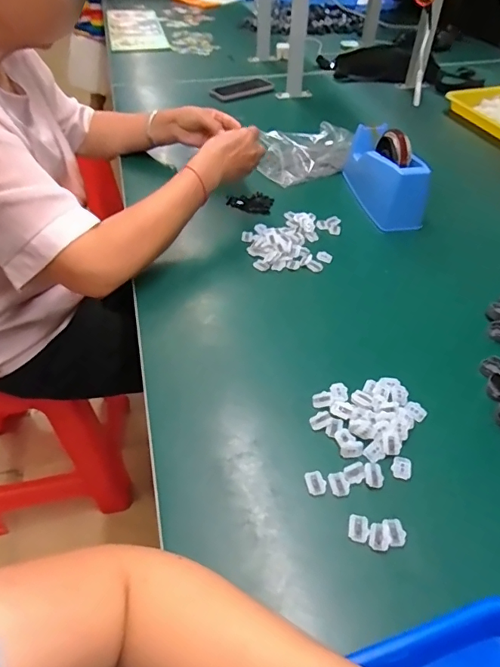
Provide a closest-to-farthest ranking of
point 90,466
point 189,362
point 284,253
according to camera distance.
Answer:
point 284,253 → point 189,362 → point 90,466

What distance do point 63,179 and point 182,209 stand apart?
0.285 m

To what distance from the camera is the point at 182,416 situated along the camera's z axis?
0.831 m

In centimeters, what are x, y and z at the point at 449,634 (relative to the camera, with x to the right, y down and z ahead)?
(13.9, 21.0, 31.8)

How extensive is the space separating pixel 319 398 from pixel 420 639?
0.223 m

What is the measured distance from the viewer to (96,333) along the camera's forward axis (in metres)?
0.765

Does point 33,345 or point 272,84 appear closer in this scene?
point 33,345

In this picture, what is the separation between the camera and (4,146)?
0.483m

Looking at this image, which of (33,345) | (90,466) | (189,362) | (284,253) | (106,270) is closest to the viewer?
(106,270)

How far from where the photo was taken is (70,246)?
52.3 centimetres

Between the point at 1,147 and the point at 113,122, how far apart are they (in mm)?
361

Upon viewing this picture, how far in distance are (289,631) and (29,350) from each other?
1.976ft

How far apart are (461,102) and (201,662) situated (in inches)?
45.86

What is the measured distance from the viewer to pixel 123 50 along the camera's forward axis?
1.294m

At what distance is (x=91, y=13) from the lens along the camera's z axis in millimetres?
1762

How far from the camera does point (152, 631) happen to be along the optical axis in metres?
0.282

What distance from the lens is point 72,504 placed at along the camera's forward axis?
103.1 centimetres

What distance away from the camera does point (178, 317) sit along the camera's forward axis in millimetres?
779

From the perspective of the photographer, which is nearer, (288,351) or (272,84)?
(288,351)

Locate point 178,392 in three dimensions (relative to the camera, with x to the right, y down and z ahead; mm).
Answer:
(-129, 106, 823)

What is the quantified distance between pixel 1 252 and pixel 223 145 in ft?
1.040

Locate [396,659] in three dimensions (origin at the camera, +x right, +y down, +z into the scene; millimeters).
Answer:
(101, 224, 312)

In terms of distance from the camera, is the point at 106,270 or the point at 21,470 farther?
the point at 21,470
